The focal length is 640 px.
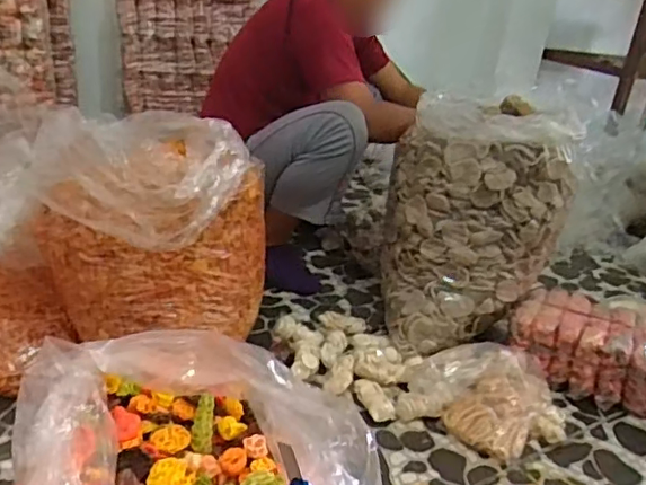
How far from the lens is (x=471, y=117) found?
1.18 metres

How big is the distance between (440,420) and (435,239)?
0.35 metres

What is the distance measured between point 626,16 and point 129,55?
5.210ft

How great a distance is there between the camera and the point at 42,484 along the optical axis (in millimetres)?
525

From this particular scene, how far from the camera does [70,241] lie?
3.423 feet

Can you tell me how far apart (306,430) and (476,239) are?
716 millimetres

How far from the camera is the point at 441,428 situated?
3.768ft

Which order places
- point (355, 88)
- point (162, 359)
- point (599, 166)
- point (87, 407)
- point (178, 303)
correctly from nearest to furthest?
1. point (87, 407)
2. point (162, 359)
3. point (178, 303)
4. point (355, 88)
5. point (599, 166)

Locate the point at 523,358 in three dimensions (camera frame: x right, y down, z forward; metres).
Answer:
(0.378, 0.218, 1.213)

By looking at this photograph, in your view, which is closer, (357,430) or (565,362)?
(357,430)

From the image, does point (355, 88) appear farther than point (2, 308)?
Yes

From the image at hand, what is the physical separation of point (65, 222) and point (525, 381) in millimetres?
851

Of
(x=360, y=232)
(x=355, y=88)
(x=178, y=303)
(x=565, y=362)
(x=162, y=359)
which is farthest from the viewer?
(x=360, y=232)

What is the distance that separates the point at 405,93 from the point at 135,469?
1247 mm

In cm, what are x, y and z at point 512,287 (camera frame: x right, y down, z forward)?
(38.2, 9.0, 129.7)

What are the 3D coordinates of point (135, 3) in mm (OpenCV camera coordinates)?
(-506, -645, 1742)

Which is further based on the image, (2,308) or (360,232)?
(360,232)

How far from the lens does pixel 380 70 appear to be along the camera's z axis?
65.04 inches

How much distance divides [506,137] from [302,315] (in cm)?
57.2

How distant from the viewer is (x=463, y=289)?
128.5cm

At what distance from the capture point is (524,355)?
1.22 m

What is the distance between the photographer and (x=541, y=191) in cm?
122.5

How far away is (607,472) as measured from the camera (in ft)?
3.65
